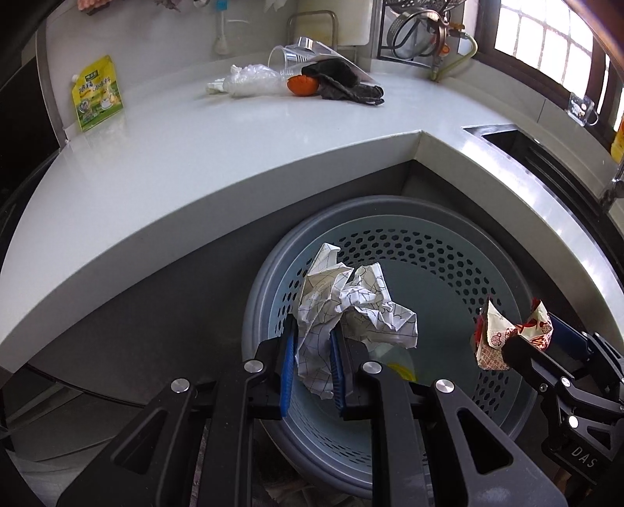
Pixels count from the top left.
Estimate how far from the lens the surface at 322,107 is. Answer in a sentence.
Its depth is about 8.6 inches.
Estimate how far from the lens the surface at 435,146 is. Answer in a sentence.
Its depth is about 7.8 inches.
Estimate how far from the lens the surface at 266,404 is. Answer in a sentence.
Its depth is about 2.5 inches.
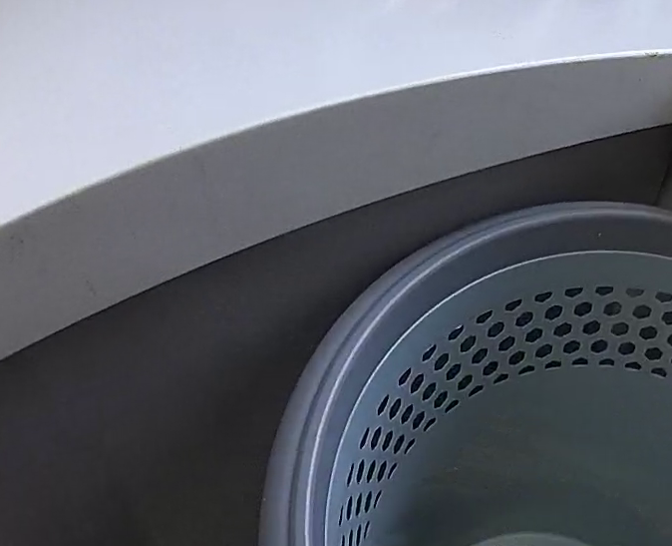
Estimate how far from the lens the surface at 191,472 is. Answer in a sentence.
Its depth is about 8.5 inches.
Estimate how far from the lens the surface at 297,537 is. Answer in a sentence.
Its depth is about 5.5 inches.
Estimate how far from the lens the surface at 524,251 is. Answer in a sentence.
Its depth is about 8.8 inches.
